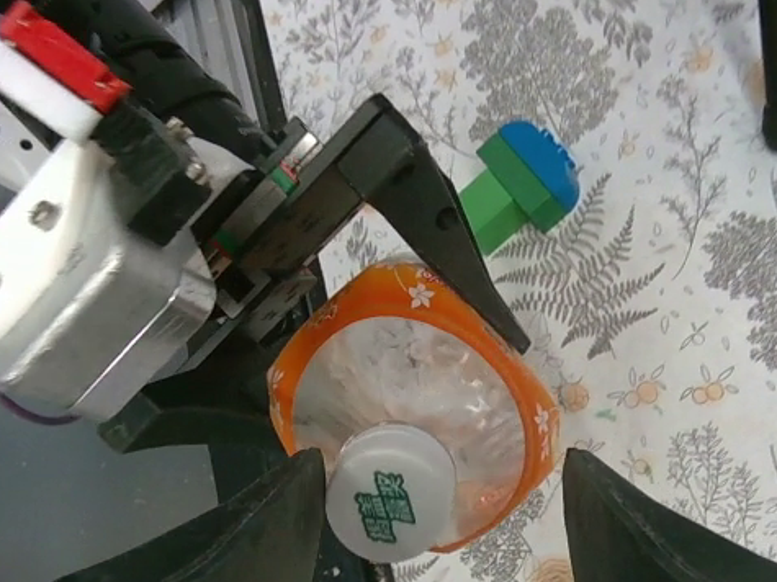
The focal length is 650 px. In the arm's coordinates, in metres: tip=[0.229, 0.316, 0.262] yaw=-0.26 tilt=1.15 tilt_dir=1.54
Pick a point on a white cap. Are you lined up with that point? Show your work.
White cap: at (393, 483)
Spot straight below the gripper: (444, 462)
Error right in the image ≈ -0.009 m
Error up in the image ≈ -0.005 m
Image right, in the arm's axes = (cos(yaw), sin(yaw)) = (cos(-0.26), sin(-0.26)) = (0.966, -0.257)
Image up, in the arm's axes = (-sin(yaw), cos(yaw)) = (0.257, 0.966)
Move = error right × image right + error up × image up = -0.009 × (0.966, -0.257) + (-0.005) × (0.257, 0.966) = (-0.010, -0.003) m
New position = tip + move = (0.229, 0.316) + (-0.010, -0.003) = (0.219, 0.313) m
Length of the move = √((-0.010)² + (-0.003)²) = 0.010 m
Lined up (within 0.02 m)? 0.010 < 0.02, so yes
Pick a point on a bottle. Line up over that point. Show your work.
Bottle: at (411, 349)
Spot straight below the gripper: (444, 462)
Error right in the image ≈ -0.025 m
Error up in the image ≈ 0.038 m
Image right, in the arm's axes = (cos(yaw), sin(yaw)) = (cos(-0.26), sin(-0.26)) = (0.966, -0.257)
Image up, in the arm's axes = (-sin(yaw), cos(yaw)) = (0.257, 0.966)
Move = error right × image right + error up × image up = -0.025 × (0.966, -0.257) + 0.038 × (0.257, 0.966) = (-0.014, 0.043) m
New position = tip + move = (0.229, 0.316) + (-0.014, 0.043) = (0.215, 0.359) m
Length of the move = √((-0.014)² + 0.043²) = 0.045 m
Lined up before moving (within 0.02 m)? 0.045 ≥ 0.02, so no
